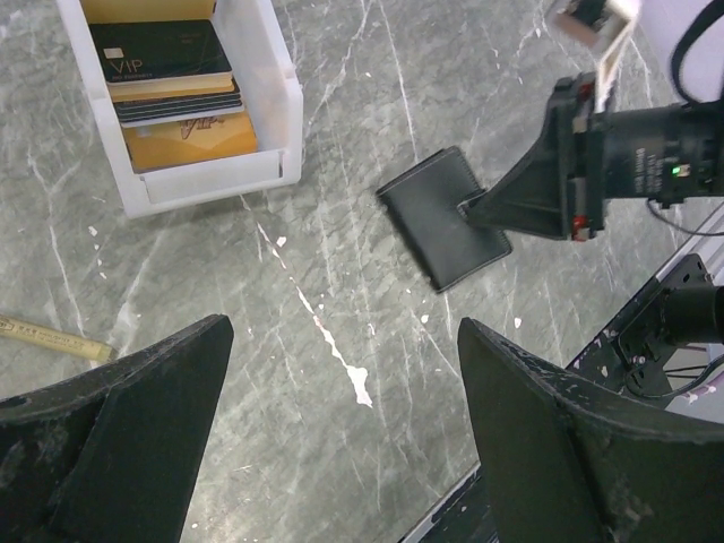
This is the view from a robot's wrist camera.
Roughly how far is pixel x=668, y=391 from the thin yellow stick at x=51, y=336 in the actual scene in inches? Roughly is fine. 24 in
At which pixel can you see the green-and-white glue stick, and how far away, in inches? no green-and-white glue stick in view
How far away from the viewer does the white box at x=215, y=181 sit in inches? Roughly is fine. 12 in
